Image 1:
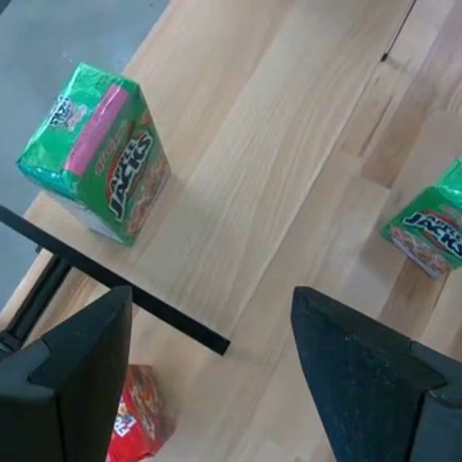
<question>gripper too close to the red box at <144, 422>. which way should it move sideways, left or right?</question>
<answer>Right.</answer>
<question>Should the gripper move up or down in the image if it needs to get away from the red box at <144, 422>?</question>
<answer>Up.</answer>
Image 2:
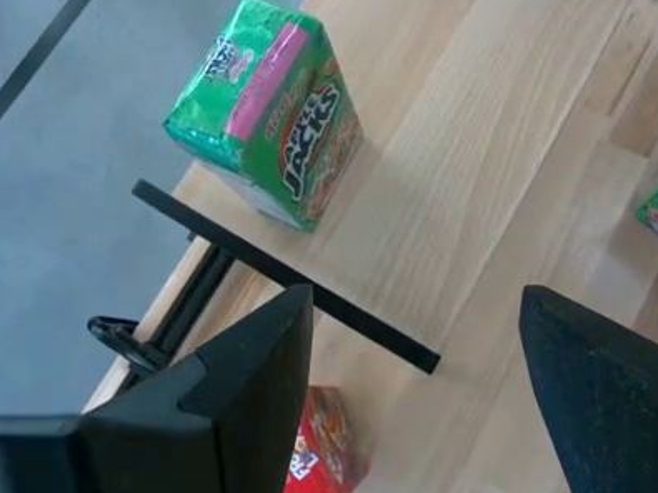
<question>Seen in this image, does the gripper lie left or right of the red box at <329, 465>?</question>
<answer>Right.</answer>
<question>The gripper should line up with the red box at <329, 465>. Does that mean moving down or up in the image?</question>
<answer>Down.</answer>
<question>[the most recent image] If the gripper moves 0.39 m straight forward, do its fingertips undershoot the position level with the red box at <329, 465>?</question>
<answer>No.</answer>
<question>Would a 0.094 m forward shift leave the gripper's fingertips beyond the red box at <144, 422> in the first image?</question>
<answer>No.</answer>
